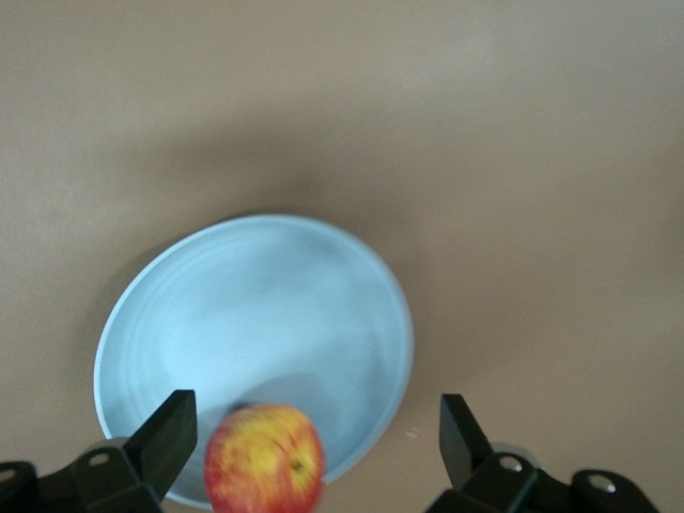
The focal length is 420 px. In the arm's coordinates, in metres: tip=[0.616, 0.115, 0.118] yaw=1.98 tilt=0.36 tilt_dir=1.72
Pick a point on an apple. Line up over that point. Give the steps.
Apple: pixel (265, 462)
Where the gripper would land: (268, 324)
Gap right in the picture ≈ -0.013 m
Gap up in the picture ≈ -0.067 m
Picture right, in the arm's axes = (cos(yaw), sin(yaw)) = (cos(1.98), sin(1.98)) = (-0.398, 0.917)
Picture up, in the arm's axes = (-sin(yaw), cos(yaw)) = (-0.917, -0.398)
Move = gap right × picture right + gap up × picture up = -0.013 × (-0.398, 0.917) + (-0.067) × (-0.917, -0.398) = (0.067, 0.015) m
Goal = tip + move = (0.616, 0.115) + (0.067, 0.015) = (0.683, 0.130) m
Length of the move = √(0.067² + 0.015²) = 0.069 m
Lined up before the move (within 0.02 m)? 0.069 ≥ 0.02, so no
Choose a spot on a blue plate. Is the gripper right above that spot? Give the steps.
Blue plate: pixel (257, 310)
Where the gripper would land: (268, 324)
Gap right in the picture ≈ -0.007 m
Gap up in the picture ≈ 0.011 m
Picture right, in the arm's axes = (cos(yaw), sin(yaw)) = (cos(1.98), sin(1.98)) = (-0.398, 0.917)
Picture up, in the arm's axes = (-sin(yaw), cos(yaw)) = (-0.917, -0.398)
Move = gap right × picture right + gap up × picture up = -0.007 × (-0.398, 0.917) + 0.011 × (-0.917, -0.398) = (-0.007, -0.011) m
Goal = tip + move = (0.616, 0.115) + (-0.007, -0.011) = (0.609, 0.104) m
Length of the move = √((-0.007)² + (-0.011)²) = 0.013 m
Lined up (within 0.02 m)? 0.013 < 0.02, so yes
